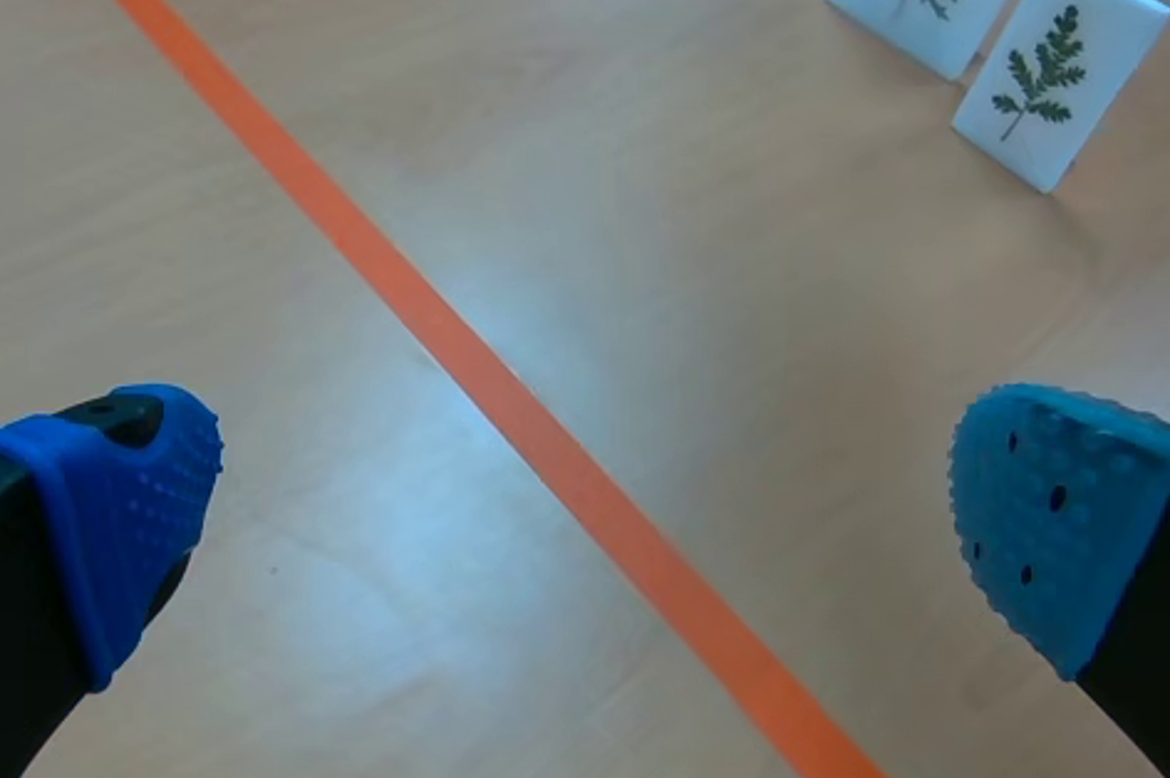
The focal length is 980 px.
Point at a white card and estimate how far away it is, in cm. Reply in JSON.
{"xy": [1082, 30], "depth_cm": 38.2}
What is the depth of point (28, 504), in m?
0.082
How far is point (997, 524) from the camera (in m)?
0.101
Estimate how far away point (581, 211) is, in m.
0.402
